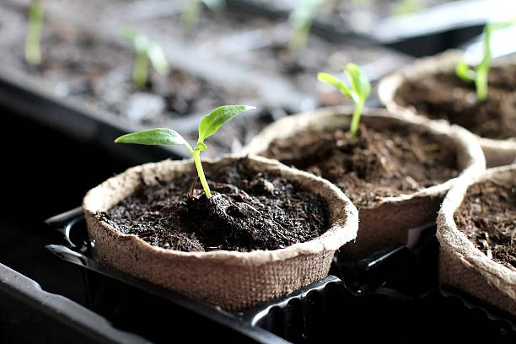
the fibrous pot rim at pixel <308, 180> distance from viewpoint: 12.3in
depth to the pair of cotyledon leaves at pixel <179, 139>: 11.2in
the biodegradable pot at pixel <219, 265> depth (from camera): 10.4in
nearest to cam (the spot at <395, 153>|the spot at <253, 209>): The spot at <253, 209>
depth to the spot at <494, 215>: 12.6in
